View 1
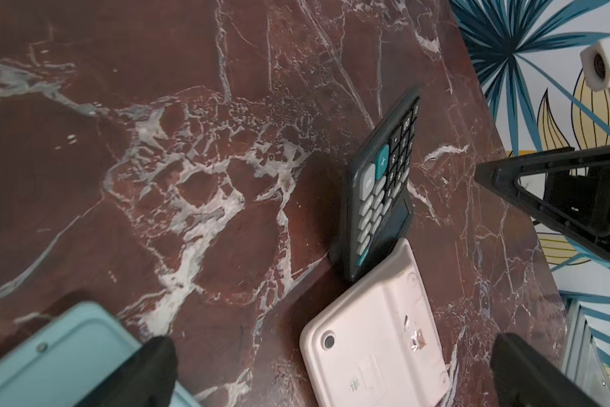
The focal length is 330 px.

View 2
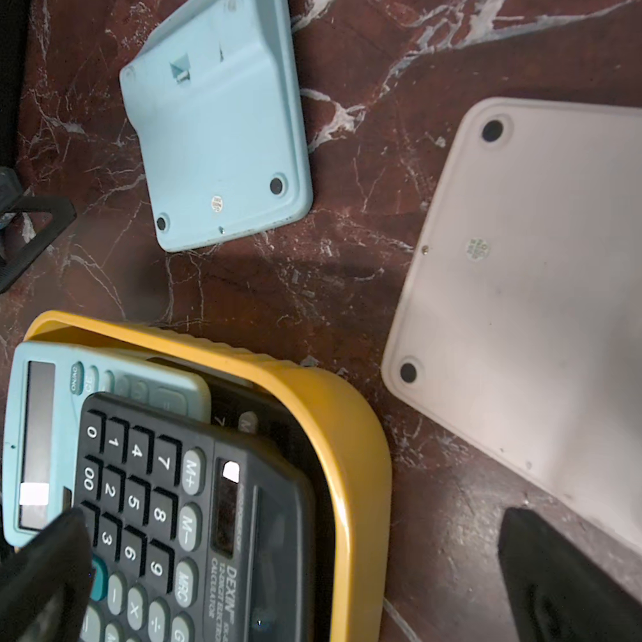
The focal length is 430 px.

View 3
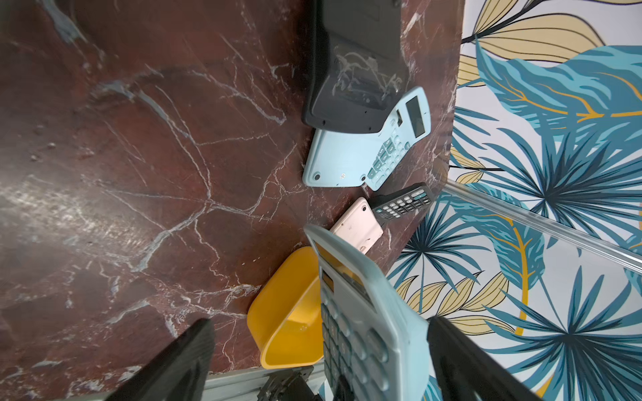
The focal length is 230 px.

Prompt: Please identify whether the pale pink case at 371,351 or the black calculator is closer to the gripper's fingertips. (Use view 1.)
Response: The black calculator.

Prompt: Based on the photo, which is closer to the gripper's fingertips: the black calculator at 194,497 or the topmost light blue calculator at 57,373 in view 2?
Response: The black calculator.

